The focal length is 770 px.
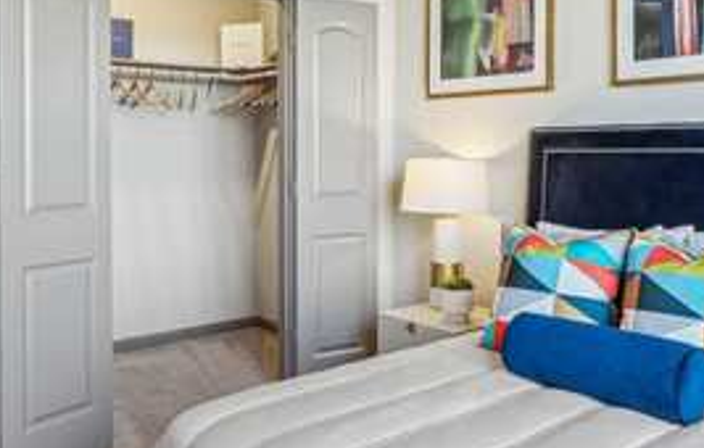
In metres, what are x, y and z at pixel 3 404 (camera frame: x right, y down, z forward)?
(-1.27, 0.66, 2.96)

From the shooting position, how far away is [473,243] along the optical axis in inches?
153

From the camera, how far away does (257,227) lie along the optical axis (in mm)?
5554

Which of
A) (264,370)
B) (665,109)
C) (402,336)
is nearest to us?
(665,109)

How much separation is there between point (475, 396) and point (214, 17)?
156 inches

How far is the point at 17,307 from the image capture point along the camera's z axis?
299 cm

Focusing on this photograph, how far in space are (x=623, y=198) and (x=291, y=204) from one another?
1.65m

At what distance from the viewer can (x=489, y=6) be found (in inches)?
145

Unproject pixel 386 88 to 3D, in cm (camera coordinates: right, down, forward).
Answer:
(20, -76, 422)

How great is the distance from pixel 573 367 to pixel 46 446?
2100 millimetres

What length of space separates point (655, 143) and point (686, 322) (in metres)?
1.03

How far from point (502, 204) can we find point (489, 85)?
59 centimetres

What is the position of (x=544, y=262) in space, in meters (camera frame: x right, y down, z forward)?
(0.64, 0.12, 2.51)

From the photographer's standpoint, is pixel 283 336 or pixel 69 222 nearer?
pixel 69 222

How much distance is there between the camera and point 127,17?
196 inches

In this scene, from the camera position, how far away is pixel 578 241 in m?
2.52

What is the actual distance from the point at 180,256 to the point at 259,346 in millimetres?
809

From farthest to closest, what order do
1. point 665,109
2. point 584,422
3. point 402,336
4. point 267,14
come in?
point 267,14 → point 402,336 → point 665,109 → point 584,422

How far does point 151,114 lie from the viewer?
503cm

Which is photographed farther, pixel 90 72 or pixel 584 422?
pixel 90 72

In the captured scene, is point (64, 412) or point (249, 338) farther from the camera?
point (249, 338)

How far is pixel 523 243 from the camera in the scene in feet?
8.62

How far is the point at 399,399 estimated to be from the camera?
202 centimetres
